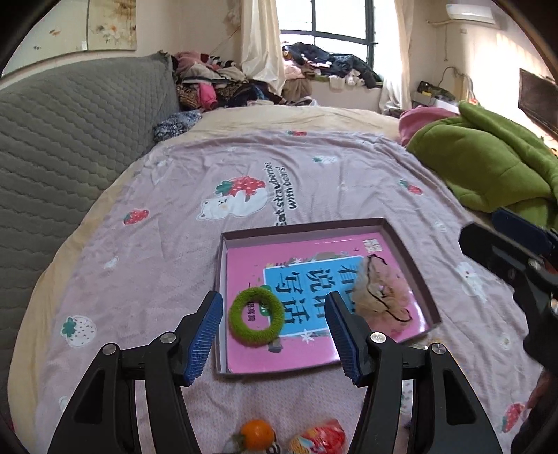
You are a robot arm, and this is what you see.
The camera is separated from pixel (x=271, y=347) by 24.7 centimetres.
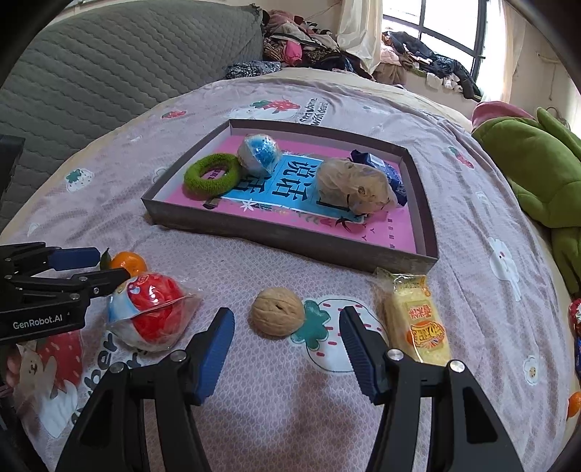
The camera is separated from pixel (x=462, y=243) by 21.0 centimetres.
